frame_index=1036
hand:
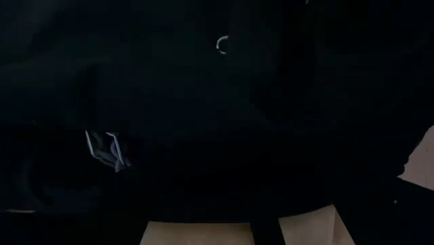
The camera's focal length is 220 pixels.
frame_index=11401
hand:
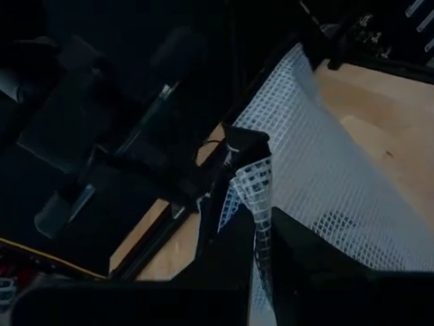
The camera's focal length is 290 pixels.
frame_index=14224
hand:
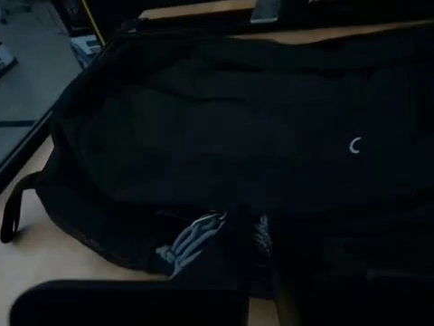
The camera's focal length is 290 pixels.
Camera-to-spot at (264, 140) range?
342 mm.
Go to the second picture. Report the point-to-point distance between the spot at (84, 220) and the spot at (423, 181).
1358 mm.
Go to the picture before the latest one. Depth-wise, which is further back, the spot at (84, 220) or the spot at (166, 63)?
The spot at (84, 220).
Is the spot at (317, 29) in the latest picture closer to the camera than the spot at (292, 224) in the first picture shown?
No.
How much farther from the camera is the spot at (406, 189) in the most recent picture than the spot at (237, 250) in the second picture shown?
201 mm.
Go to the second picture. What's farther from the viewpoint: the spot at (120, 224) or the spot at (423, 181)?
The spot at (120, 224).
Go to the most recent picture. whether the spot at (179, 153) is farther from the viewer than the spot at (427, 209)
Yes.
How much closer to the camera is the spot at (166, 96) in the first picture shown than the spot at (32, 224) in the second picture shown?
1198 mm.
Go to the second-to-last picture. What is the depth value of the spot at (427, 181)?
294 mm.
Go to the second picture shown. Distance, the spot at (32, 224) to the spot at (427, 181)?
1500 mm.
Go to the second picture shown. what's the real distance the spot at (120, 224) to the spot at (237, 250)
1421 mm.
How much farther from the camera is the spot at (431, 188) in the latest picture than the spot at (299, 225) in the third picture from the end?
108 mm.
